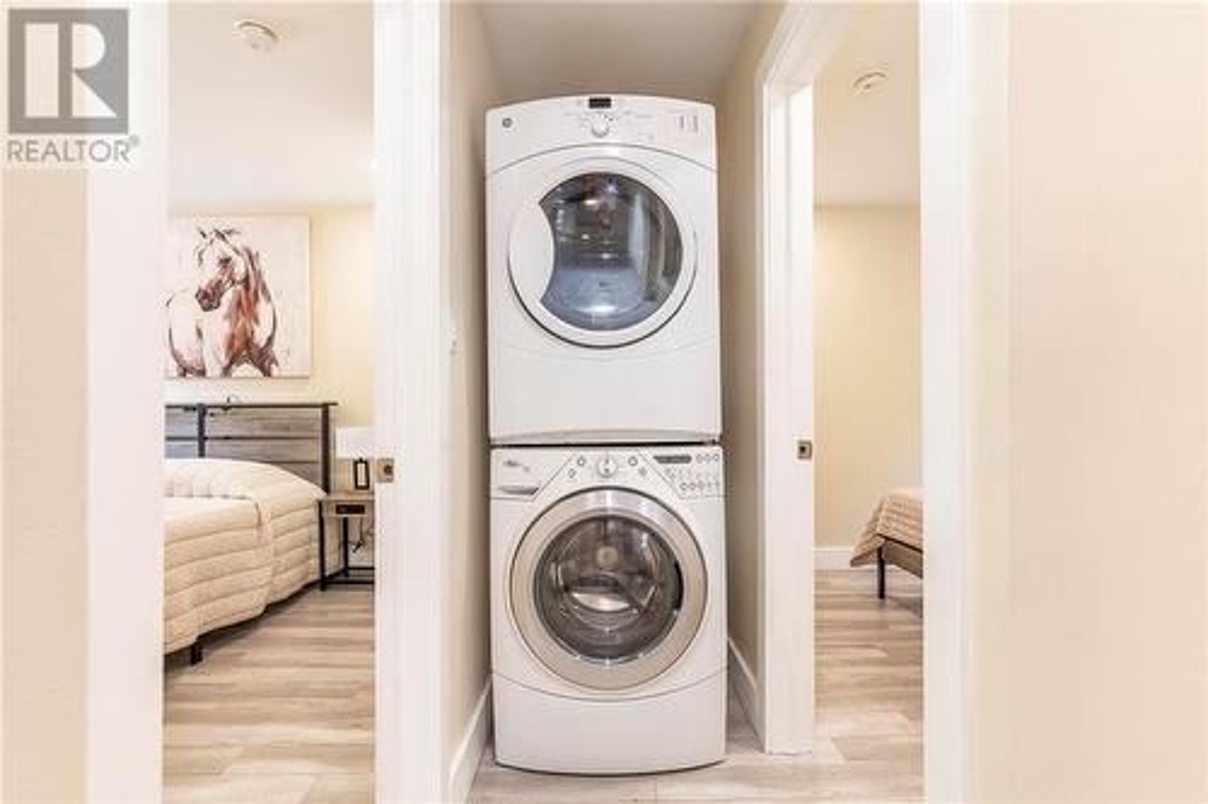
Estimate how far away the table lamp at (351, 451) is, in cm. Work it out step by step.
Edge pixels: (352, 426), (352, 490)
Physical span ≈ 37.4 cm
Apparent span = 490 − 426 = 64 px
Focal length ≈ 700 px
Distance from the camera = focal length × physical span ÷ apparent span = 700 × 37.4 ÷ 64 = 409.1 cm
